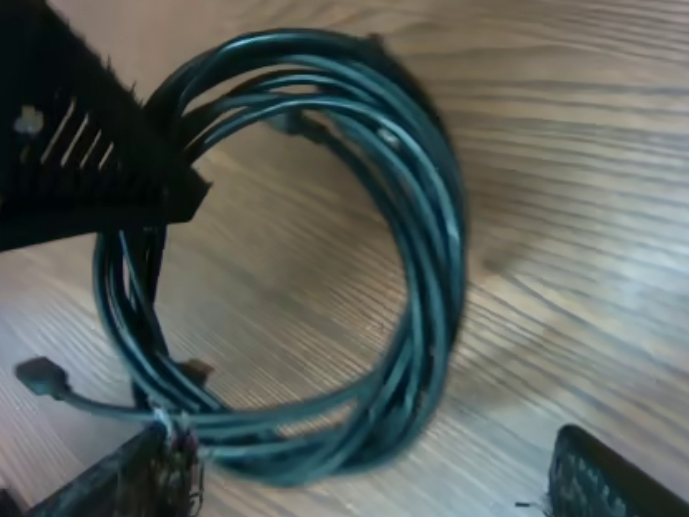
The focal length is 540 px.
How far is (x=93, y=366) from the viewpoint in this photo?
1.527 ft

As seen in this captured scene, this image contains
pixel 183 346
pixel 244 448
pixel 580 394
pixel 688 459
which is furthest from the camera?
pixel 183 346

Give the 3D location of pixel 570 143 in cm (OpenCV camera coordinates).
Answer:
(11.5, -5.8, 26.6)

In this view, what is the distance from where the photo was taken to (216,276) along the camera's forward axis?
0.396 metres

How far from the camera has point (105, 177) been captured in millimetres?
148

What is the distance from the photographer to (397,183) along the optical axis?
0.497 feet

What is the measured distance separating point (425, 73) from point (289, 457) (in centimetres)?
24.1

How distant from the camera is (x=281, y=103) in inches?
6.36

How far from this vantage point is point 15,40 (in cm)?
10.4

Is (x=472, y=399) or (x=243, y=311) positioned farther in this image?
(x=243, y=311)

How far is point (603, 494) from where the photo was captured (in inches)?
2.83

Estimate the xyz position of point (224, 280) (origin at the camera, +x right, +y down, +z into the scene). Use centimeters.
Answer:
(-8.4, 1.5, 39.1)

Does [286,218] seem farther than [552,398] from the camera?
Yes

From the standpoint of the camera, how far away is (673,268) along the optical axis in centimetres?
23.4

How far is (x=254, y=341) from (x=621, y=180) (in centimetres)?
24.6

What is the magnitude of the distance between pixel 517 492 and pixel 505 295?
0.098 metres

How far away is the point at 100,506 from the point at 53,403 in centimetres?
49.0

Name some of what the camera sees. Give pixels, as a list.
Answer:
- cables [434, 240]
